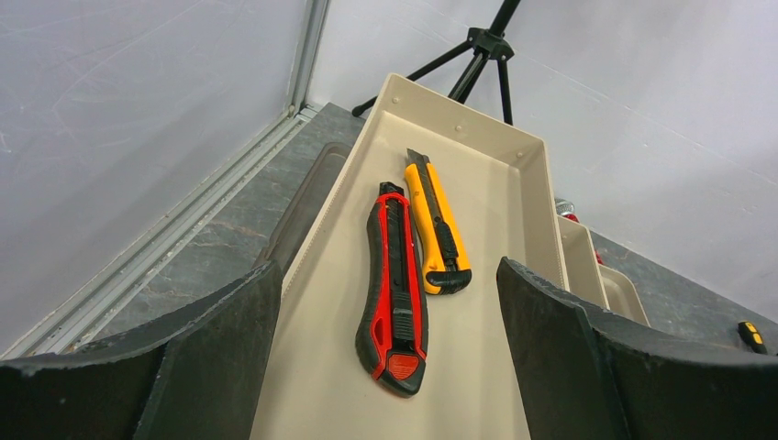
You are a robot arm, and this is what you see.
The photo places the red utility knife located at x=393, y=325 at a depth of 216 millimetres.
